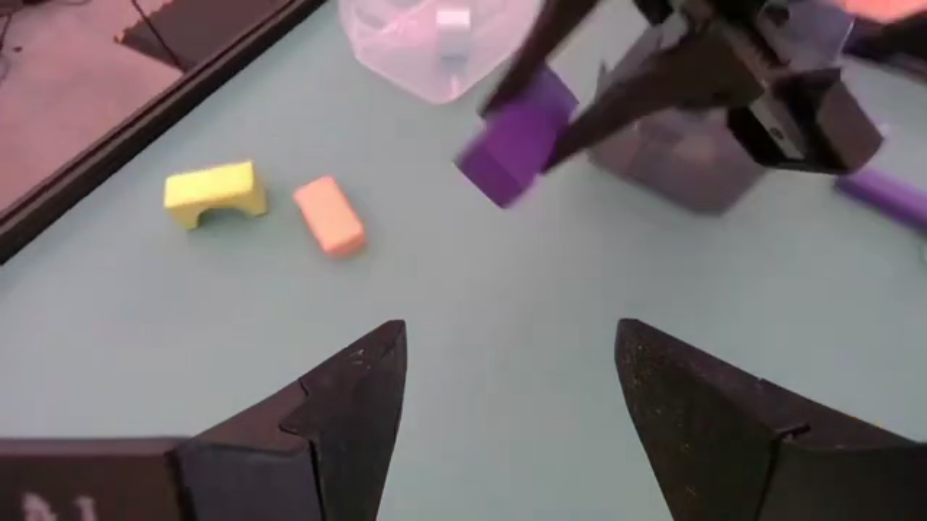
**What is the depth gap between the gripper fingertips and the purple block seen at [879, 190], along the approach direction only in cm? Number only.**
25

**Please say whether the purple block seen at [879, 190] lies to the right of the robot's hand.**
yep

